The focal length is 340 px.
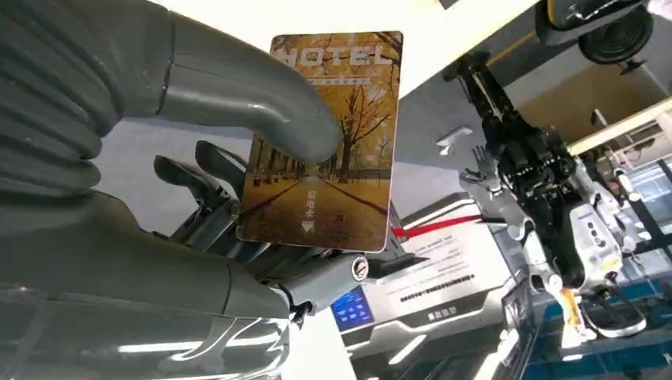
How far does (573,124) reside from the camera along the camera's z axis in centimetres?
241.5

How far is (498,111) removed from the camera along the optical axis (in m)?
2.05

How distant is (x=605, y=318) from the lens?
1698 millimetres

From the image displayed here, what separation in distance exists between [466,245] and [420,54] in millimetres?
7794

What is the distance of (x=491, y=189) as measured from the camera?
182.5 centimetres

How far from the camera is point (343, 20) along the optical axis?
38.9cm

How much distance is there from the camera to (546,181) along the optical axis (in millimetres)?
1812

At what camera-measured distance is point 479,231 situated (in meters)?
7.54

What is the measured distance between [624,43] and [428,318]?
7.05 meters

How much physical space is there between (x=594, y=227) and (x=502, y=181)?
0.48 meters

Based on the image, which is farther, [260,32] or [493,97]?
[493,97]

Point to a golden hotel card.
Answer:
(350,190)

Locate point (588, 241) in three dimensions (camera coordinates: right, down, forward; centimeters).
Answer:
(124.2, 24.0, 167.5)

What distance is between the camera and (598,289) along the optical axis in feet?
5.61

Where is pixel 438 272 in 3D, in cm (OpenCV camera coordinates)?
(236.4, 186.0, 793.2)

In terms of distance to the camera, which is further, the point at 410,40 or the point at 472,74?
the point at 472,74

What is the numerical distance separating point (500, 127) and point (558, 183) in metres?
0.44
